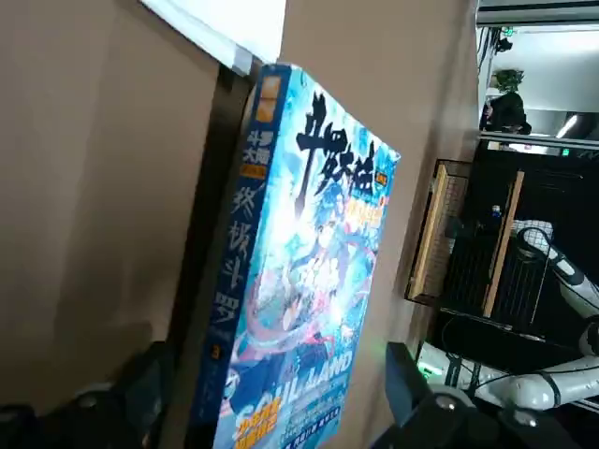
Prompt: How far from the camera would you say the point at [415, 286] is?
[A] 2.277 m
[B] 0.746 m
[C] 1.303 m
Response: B

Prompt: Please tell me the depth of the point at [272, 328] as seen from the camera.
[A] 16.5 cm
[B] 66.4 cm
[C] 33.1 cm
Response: A

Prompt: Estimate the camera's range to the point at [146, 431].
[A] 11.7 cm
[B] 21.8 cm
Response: A

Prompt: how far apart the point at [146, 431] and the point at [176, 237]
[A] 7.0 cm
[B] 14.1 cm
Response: A

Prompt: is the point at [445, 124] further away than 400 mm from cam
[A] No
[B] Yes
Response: B

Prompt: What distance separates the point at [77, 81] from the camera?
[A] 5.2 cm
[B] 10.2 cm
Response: B

